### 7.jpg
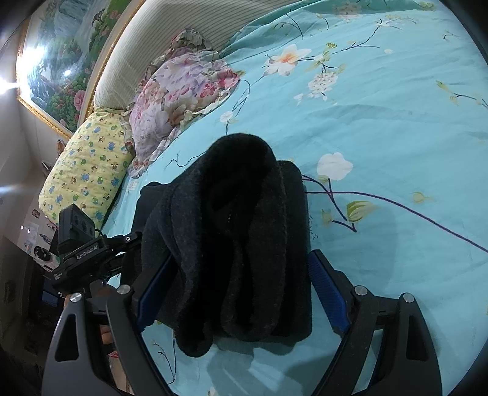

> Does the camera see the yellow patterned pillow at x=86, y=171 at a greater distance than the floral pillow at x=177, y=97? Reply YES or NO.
YES.
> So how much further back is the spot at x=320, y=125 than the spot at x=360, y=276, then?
76mm.
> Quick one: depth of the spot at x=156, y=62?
420mm.
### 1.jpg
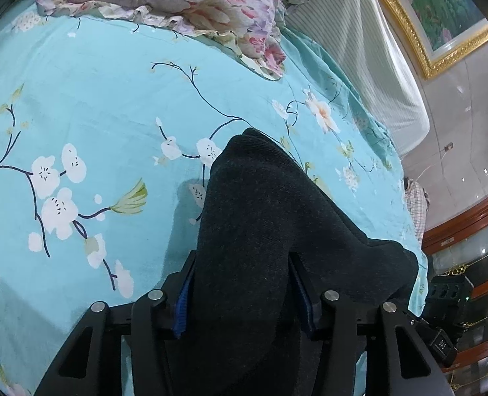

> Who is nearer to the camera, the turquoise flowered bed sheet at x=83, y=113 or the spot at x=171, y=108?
The turquoise flowered bed sheet at x=83, y=113.
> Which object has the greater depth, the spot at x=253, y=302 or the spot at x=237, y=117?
The spot at x=237, y=117.
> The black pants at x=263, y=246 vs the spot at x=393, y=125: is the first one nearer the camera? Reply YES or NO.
YES.
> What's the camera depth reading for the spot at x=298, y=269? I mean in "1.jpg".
91mm.
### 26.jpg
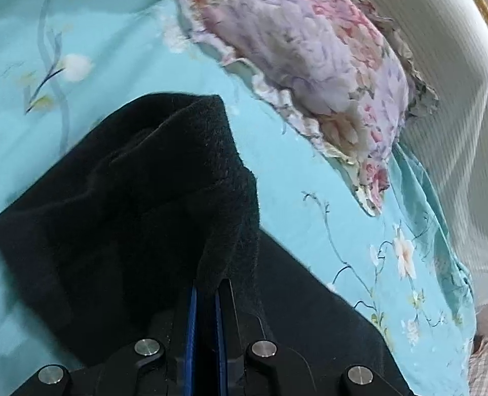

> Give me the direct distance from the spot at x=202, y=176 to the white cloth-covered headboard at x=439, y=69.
591mm.
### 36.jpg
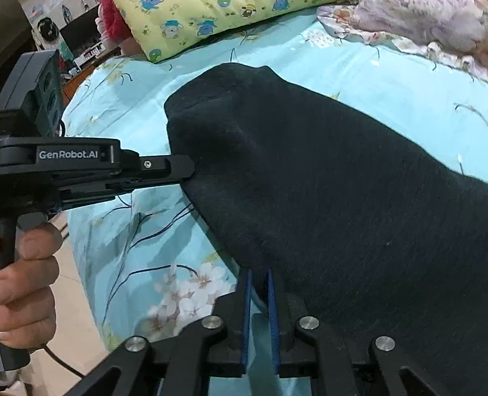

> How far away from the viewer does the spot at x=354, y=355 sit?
61mm.
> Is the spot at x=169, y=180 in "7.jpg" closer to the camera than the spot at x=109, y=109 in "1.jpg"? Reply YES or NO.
NO.
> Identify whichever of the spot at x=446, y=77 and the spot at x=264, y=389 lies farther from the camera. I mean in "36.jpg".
The spot at x=446, y=77.
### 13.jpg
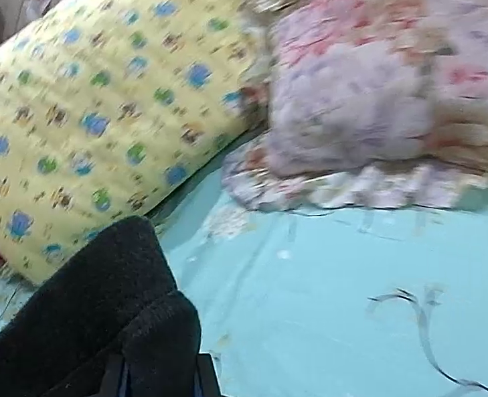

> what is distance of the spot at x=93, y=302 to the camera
120mm.
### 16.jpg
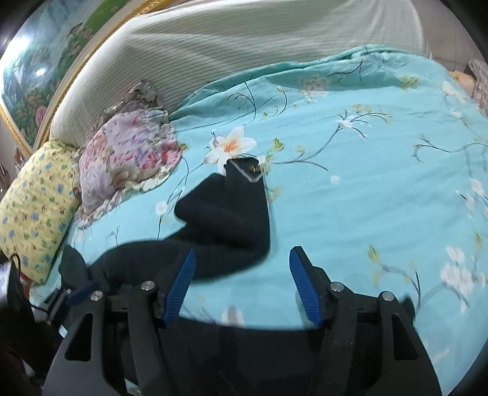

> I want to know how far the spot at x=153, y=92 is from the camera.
396mm.
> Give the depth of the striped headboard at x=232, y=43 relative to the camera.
327mm.
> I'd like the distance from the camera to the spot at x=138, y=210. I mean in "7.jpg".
247mm.
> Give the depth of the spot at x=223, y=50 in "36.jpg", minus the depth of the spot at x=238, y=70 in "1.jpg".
115mm.
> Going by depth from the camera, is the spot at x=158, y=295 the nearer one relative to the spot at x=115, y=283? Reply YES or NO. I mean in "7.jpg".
YES.
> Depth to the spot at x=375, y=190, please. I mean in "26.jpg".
539mm.
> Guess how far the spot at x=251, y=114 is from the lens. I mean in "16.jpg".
378mm.
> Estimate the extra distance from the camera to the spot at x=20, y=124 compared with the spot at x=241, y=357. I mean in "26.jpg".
75mm.
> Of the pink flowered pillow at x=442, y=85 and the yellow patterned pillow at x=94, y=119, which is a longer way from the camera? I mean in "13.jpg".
The yellow patterned pillow.
